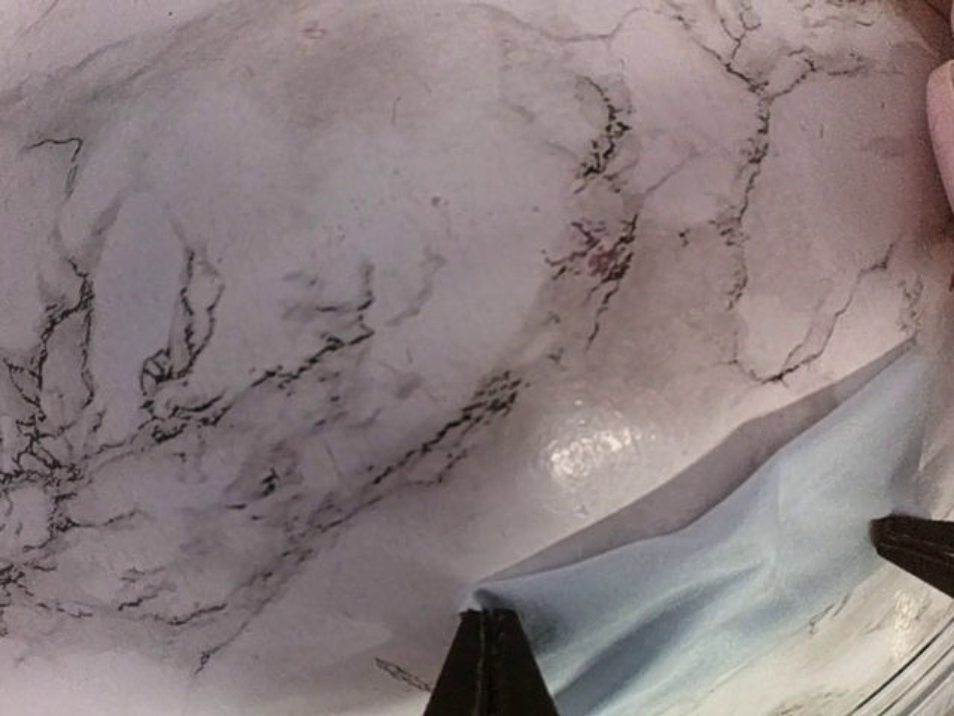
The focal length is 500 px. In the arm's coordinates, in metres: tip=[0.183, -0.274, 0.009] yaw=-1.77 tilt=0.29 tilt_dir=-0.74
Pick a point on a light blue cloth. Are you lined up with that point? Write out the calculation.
Light blue cloth: at (634, 625)
Going straight down, the gripper lands at: (489, 623)
Error right in the image ≈ 0.033 m
Error up in the image ≈ -0.006 m
Image right, in the arm's axes = (cos(yaw), sin(yaw)) = (cos(-1.77), sin(-1.77)) = (-0.198, -0.980)
Image up, in the arm's axes = (-sin(yaw), cos(yaw)) = (0.980, -0.198)
Move = error right × image right + error up × image up = 0.033 × (-0.198, -0.980) + (-0.006) × (0.980, -0.198) = (-0.012, -0.031) m
Goal = tip + move = (0.183, -0.274) + (-0.012, -0.031) = (0.171, -0.305) m
Distance to move = √((-0.012)² + (-0.031)²) = 0.033 m
Lined up (within 0.02 m)? 0.033 ≥ 0.02, so no
